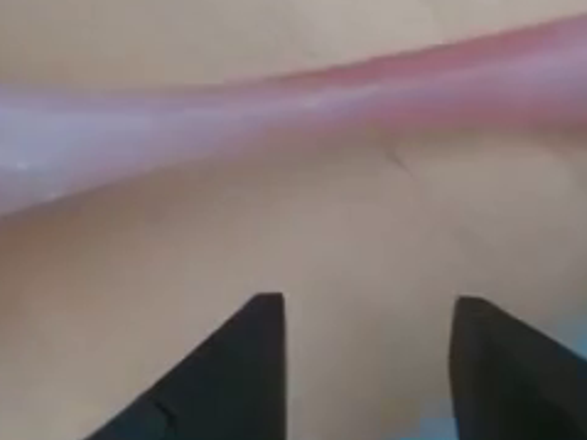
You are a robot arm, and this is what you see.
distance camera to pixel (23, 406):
154 millimeters
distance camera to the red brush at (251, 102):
139 millimeters
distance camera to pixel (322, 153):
141 millimeters
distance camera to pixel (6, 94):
148 millimeters
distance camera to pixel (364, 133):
139 millimeters
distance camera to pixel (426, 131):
137 millimeters
